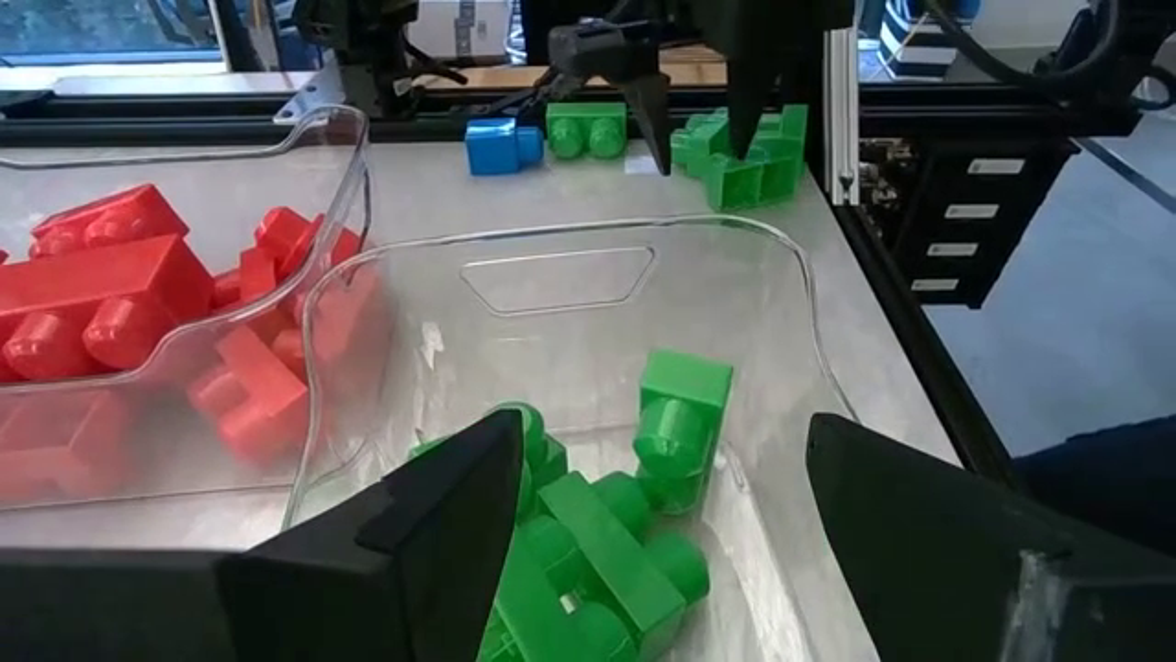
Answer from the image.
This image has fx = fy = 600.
Measure longest side of the stray green block at pixel <585, 125>.
[A] 11.6 centimeters [B] 6.1 centimeters
Answer:
B
Teleop here, how wide is the stray green block at pixel <585, 125> so I can set the jaws?
[A] 7.3 centimeters [B] 3.6 centimeters
Answer:
B
What's the minimum gripper opening that fits around the blue block at pixel <504, 146>?
[A] 8.3 centimeters [B] 5.7 centimeters
Answer:
B
Camera distance of the blue block at pixel <504, 146>?
[A] 173.1 centimeters [B] 23.4 centimeters [C] 45.6 centimeters [D] 88.8 centimeters
Answer:
C
